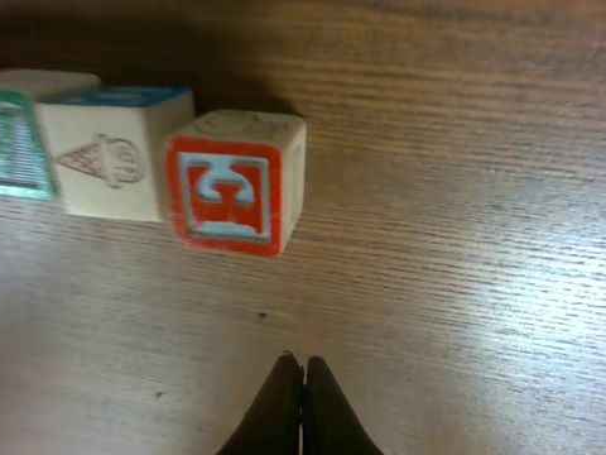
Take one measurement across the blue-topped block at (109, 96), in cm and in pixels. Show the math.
Real span ≈ 3.0 cm
Opposite edges: (56, 96), (176, 96)
Span in pixels = 176 - 56 = 120 px
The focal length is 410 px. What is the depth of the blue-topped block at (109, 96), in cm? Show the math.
Distance from the camera = focal length * real span / span in pixels = 410 * 3.0 / 120 = 10.2 cm
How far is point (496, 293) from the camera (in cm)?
13.4
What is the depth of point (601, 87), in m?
0.10
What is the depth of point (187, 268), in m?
0.15
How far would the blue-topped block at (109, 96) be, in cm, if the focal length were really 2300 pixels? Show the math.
Distance from the camera = focal length * real span / span in pixels = 2300 * 3.0 / 120 = 57.5 cm
